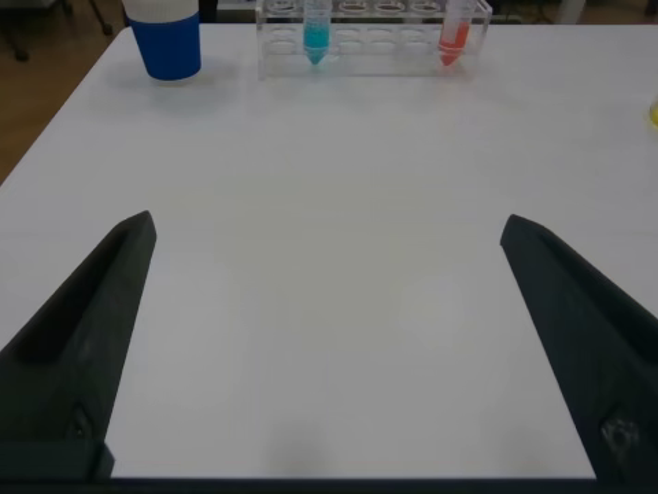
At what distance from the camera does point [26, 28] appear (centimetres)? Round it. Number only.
239

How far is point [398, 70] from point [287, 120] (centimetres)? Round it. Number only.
16

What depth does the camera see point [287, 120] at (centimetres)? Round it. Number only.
43

